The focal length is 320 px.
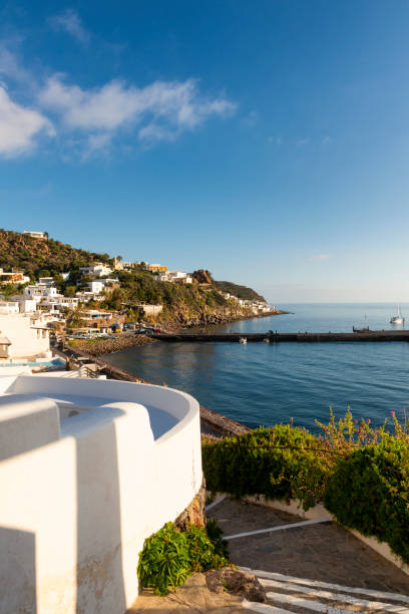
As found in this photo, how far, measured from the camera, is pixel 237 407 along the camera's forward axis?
24.1m

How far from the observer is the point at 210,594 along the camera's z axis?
3.85 m

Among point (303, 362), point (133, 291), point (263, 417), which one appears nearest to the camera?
point (263, 417)

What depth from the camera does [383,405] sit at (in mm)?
23906

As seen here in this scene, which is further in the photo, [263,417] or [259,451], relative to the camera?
[263,417]

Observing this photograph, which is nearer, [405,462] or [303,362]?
[405,462]

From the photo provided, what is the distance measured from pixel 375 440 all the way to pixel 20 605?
6646 mm

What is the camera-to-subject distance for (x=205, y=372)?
36469 millimetres

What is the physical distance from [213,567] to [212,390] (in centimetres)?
2496

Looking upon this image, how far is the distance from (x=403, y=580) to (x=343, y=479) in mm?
1565

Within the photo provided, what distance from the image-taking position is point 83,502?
304 centimetres

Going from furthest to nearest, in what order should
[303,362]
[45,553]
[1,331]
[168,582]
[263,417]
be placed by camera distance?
[303,362]
[1,331]
[263,417]
[168,582]
[45,553]

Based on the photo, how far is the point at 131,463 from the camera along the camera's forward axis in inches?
141

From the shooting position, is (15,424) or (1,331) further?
(1,331)

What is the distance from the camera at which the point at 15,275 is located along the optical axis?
7244 cm

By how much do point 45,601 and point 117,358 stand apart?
139 ft

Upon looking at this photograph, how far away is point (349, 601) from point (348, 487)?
1.95 m

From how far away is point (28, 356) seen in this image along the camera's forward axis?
3136 centimetres

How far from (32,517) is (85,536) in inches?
29.3

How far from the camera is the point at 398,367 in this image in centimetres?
3769

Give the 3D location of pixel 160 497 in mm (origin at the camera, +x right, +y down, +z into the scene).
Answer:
(-564, 2455, 4195)

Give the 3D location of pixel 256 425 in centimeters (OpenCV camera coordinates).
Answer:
(322, 742, 2027)

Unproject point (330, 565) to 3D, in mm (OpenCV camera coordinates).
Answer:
(2098, 4305, 5414)
